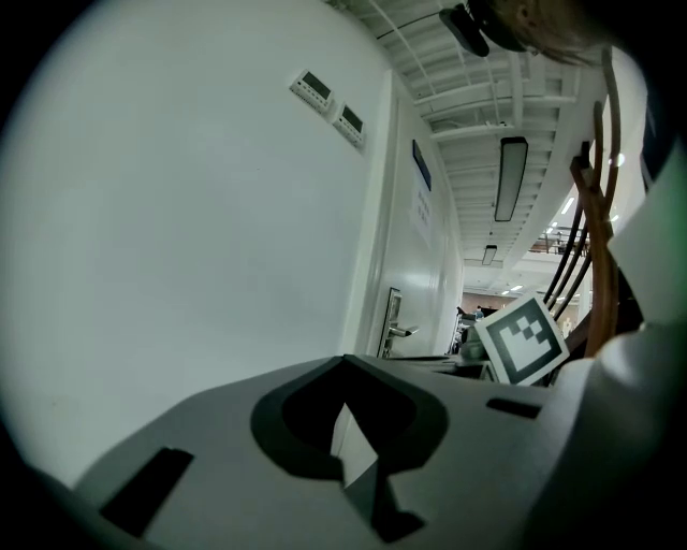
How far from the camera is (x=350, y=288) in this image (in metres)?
0.334

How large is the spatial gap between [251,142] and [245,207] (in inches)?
3.71

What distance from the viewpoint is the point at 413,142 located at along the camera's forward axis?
22.50 inches

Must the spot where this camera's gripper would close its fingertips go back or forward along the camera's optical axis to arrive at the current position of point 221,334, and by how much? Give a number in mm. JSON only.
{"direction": "forward", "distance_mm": 53}

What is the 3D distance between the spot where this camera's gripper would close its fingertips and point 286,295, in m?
0.151

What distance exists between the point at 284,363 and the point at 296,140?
0.357 meters

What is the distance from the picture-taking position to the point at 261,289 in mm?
200

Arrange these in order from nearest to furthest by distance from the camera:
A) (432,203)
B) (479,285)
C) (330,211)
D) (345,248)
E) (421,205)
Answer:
(330,211)
(345,248)
(421,205)
(432,203)
(479,285)

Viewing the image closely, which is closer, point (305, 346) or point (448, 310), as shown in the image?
point (305, 346)

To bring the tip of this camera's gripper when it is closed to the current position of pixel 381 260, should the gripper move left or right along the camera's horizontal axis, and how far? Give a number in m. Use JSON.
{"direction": "right", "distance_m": 0.091}

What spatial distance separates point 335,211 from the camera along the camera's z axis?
285mm

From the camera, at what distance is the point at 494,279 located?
4169 mm

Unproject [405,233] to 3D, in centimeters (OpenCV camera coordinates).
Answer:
(20.9, -14.3, 51.9)

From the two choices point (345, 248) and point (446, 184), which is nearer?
point (345, 248)

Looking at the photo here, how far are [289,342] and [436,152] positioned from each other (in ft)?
4.988

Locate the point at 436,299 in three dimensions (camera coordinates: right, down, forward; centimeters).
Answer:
(63.1, 15.8, 100.5)

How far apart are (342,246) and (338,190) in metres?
0.107

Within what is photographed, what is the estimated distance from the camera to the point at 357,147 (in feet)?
1.029

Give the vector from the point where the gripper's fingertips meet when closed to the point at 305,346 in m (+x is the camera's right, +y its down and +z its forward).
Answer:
(-0.073, 0.067, 0.150)

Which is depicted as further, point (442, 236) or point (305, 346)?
point (442, 236)

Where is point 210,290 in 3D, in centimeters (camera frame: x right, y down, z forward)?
(-15.0, 1.7, 15.4)

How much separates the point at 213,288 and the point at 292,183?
18.0cm

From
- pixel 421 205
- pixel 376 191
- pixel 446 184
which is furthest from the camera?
pixel 446 184

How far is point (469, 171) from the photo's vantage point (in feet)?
4.186

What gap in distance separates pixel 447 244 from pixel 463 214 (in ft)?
4.842

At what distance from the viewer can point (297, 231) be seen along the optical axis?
233 mm

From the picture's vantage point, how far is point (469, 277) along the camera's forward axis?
15.175ft
